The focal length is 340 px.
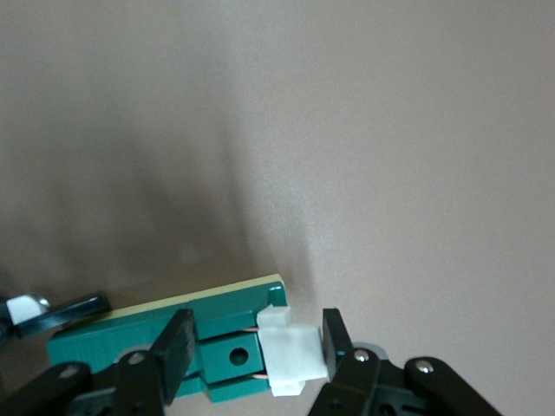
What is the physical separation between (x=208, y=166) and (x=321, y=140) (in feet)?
0.230

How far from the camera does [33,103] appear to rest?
0.183 meters

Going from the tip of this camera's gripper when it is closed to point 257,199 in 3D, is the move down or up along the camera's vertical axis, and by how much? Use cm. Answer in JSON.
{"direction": "up", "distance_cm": 6.5}

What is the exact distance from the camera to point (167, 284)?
0.645ft

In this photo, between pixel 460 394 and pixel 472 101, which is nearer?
pixel 460 394

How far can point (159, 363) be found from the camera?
0.381 feet

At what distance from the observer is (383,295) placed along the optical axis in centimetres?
21.6

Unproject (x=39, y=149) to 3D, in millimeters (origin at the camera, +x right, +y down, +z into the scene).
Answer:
(-133, -33, 184)

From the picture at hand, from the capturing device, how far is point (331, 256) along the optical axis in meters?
0.210

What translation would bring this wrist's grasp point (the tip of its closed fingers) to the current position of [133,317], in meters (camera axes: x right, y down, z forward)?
(-0.066, -0.003, 0.011)

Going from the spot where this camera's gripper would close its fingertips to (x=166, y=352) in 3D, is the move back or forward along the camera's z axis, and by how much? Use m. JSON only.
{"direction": "back", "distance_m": 0.044}

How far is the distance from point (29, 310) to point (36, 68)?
129 millimetres

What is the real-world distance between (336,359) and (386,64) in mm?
177

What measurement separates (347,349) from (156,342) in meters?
0.070

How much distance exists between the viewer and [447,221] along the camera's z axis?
0.220 metres

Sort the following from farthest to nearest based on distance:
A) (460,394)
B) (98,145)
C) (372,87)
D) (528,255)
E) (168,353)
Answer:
1. (528,255)
2. (372,87)
3. (98,145)
4. (168,353)
5. (460,394)

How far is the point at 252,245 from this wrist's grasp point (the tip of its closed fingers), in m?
0.055

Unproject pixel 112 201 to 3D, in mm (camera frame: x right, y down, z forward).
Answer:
(-96, -4, 191)

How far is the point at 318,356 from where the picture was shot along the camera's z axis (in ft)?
0.491

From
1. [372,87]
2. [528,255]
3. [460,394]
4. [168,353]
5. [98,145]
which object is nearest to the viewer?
[460,394]

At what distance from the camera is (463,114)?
21.9cm

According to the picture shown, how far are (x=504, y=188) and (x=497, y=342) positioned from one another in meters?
0.106

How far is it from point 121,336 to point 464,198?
22.0cm

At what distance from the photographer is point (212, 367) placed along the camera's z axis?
0.512 ft

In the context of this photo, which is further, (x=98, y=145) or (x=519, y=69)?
(x=519, y=69)

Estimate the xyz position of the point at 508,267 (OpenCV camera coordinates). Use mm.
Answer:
(157, 40, 228)

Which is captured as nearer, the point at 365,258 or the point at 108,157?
the point at 108,157
